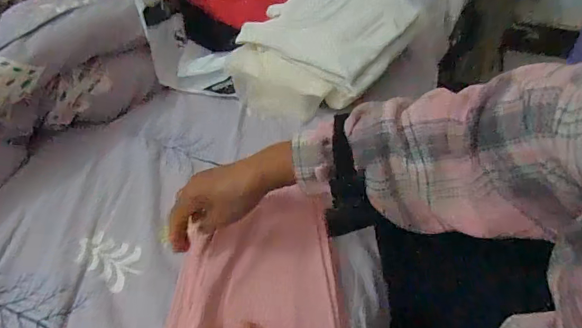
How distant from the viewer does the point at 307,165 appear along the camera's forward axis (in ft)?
1.333

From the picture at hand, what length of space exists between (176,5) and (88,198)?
1.423ft

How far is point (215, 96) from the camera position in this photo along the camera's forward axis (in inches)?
29.45

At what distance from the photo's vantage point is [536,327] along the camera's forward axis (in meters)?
0.428

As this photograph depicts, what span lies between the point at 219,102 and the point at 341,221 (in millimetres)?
390

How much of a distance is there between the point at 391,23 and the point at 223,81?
13.06 inches

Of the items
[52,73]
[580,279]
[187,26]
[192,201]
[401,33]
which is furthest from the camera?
[187,26]

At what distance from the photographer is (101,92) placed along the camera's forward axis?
68.2 cm

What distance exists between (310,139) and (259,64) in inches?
13.61

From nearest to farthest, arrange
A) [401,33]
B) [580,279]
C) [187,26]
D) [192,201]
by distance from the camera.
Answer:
[580,279]
[192,201]
[401,33]
[187,26]

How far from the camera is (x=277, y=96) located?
68.6cm

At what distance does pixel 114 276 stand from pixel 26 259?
131 mm

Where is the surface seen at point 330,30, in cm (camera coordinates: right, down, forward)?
(6.9, -23.4, 67.9)

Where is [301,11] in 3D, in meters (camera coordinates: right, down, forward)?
(0.020, -0.288, 0.729)

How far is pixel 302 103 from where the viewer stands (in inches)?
26.40

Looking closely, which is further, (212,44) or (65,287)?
(212,44)

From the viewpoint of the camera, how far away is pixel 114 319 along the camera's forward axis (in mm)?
487

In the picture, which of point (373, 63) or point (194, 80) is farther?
point (194, 80)

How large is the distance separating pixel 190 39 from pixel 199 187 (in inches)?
20.31

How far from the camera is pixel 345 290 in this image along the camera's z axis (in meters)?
0.552

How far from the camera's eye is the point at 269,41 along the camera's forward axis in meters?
0.702

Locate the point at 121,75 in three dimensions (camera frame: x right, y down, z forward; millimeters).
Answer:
(-297, -157, 697)

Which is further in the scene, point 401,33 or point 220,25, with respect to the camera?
point 220,25
